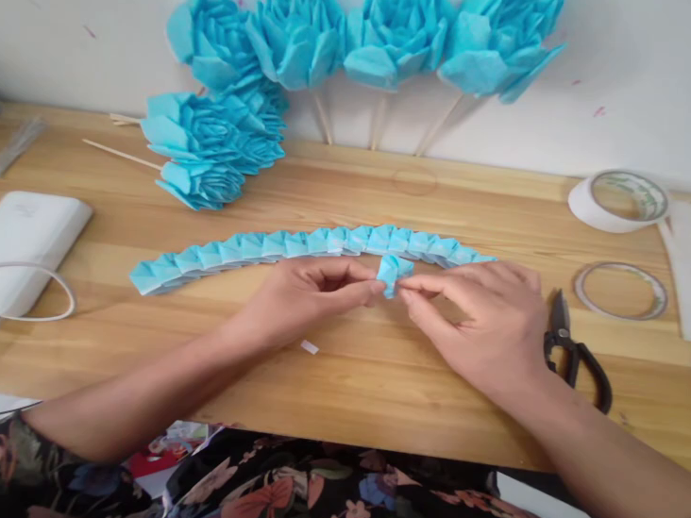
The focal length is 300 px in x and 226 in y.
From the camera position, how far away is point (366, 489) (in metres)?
0.176

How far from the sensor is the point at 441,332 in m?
0.188

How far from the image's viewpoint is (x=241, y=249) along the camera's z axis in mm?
281

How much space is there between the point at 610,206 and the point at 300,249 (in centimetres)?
35.2

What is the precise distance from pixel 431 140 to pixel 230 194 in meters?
0.225

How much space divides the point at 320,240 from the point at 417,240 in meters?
0.094

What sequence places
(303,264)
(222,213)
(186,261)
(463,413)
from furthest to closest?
1. (222,213)
2. (186,261)
3. (463,413)
4. (303,264)

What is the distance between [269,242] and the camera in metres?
0.288

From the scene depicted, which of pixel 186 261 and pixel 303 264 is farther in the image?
pixel 186 261

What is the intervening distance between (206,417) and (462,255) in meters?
0.294

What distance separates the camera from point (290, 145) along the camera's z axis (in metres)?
0.362

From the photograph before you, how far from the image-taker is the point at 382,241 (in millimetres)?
294

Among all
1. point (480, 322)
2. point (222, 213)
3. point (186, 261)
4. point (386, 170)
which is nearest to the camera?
point (480, 322)

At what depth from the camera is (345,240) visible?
292mm

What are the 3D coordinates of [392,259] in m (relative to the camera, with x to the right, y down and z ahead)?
(0.034, 0.001, 0.218)

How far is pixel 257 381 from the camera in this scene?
0.233 m

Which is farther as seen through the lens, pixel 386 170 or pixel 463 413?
pixel 386 170

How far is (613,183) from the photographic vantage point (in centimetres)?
35.8

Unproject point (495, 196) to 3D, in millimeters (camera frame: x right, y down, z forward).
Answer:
(164, -89, 343)

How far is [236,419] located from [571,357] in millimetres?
297

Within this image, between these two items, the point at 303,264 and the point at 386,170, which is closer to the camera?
the point at 303,264

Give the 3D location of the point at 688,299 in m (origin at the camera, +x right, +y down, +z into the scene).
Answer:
(0.337, 0.053, 0.290)

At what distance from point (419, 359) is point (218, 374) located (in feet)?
0.543
